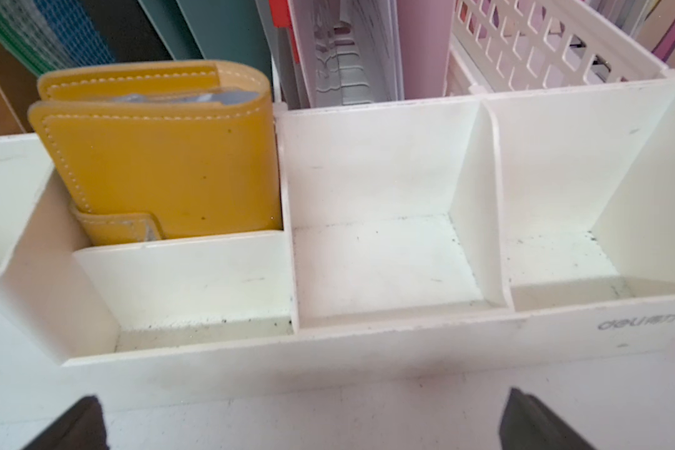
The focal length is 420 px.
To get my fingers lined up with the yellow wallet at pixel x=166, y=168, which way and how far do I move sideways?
2.0 in to the left

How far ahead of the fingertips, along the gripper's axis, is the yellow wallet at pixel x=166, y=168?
2.6 in

